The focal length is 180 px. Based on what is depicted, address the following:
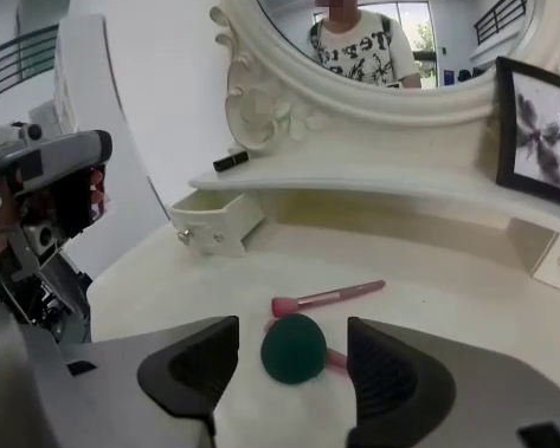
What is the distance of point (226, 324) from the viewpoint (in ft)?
0.264

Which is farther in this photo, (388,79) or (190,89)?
(190,89)

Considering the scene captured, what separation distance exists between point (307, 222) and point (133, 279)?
33.1 cm

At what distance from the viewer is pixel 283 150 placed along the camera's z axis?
0.338m

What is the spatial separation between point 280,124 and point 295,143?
0.151 feet

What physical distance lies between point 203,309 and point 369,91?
35.9 cm

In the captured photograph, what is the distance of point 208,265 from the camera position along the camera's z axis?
0.262 metres

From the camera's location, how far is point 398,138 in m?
0.221

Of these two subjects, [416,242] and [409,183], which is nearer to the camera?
[409,183]

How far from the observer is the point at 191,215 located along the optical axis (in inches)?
9.47

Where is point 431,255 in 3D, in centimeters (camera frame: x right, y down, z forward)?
(19.4, 4.0, 18.4)

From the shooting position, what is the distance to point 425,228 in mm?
225

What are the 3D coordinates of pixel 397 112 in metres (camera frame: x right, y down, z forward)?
(0.157, -0.154, 0.195)

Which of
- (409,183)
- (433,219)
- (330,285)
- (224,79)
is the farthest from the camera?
(224,79)

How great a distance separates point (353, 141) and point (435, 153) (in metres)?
0.127

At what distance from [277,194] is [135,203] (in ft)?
3.510

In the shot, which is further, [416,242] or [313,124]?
[313,124]

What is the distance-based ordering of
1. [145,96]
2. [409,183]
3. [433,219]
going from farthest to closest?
[145,96], [433,219], [409,183]

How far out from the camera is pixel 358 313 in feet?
0.504

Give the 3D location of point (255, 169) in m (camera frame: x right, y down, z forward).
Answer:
(-0.042, -0.092, 0.296)

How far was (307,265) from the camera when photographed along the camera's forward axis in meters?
0.222

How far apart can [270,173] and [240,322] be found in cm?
19.8

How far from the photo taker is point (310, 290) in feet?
0.623
